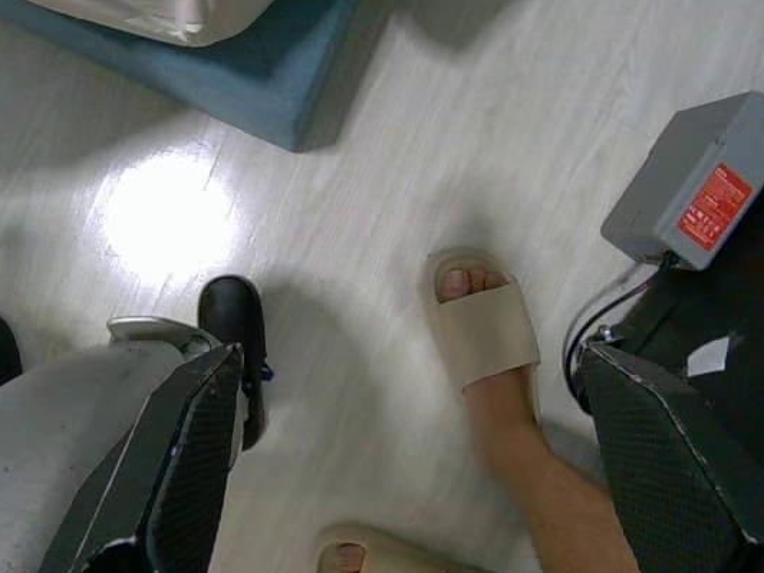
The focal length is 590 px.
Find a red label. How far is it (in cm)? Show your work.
Position in the image: (715, 208)
Edge pixels: (692, 239), (737, 177)
Size in pixels = √((737 - 692)² + (239 - 177)²) = 77 px
True size ≈ 7.9 cm
Depth = focal length × true size / size in pixels = 590 × 7.9 / 77 = 60.5 cm
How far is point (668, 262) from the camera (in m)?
0.63
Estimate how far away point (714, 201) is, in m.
0.60
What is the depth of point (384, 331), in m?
0.72
